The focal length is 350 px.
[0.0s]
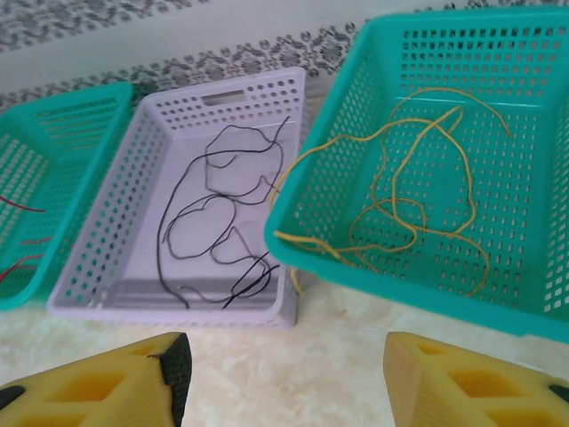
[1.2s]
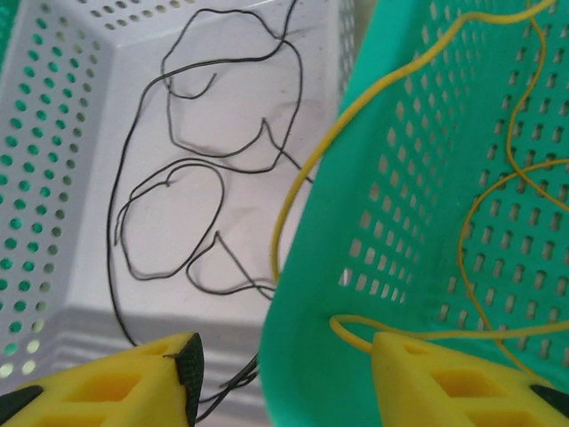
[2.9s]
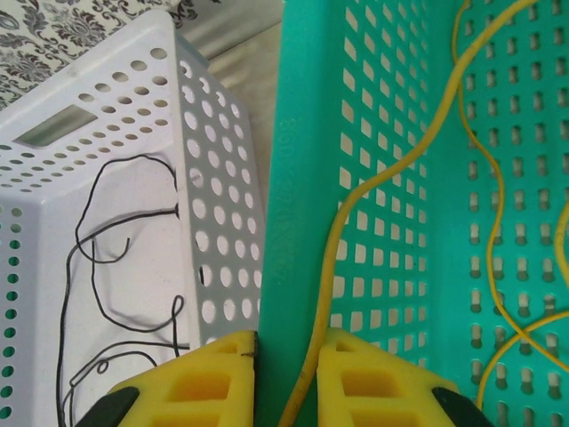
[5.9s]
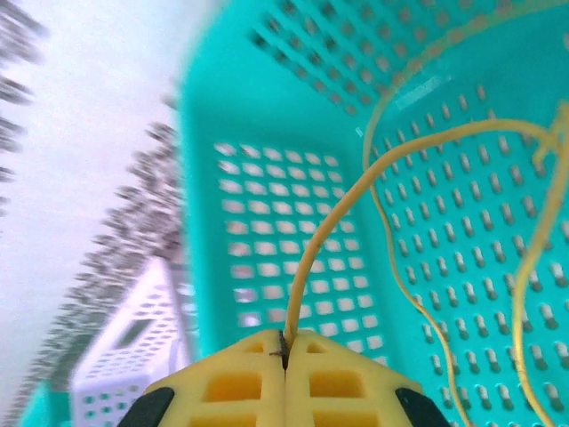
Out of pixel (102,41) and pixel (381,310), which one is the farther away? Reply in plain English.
Pixel (381,310) is farther.

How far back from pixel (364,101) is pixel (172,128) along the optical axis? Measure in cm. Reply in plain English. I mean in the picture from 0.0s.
Close to 14 cm.

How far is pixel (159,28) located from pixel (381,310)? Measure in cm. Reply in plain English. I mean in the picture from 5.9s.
Approximately 18 cm.

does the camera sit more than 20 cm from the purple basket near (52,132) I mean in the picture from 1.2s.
Yes.

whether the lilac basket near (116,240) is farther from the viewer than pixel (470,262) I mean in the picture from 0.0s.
Yes.

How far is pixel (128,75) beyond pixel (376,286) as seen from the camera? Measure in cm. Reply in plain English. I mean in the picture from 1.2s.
Roughly 18 cm farther from the camera.

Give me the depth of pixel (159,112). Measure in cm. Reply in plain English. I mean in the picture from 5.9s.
Roughly 20 cm from the viewpoint.

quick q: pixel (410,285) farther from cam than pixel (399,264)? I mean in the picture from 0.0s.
No.

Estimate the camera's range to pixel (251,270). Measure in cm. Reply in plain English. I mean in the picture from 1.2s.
23 cm, roughly.

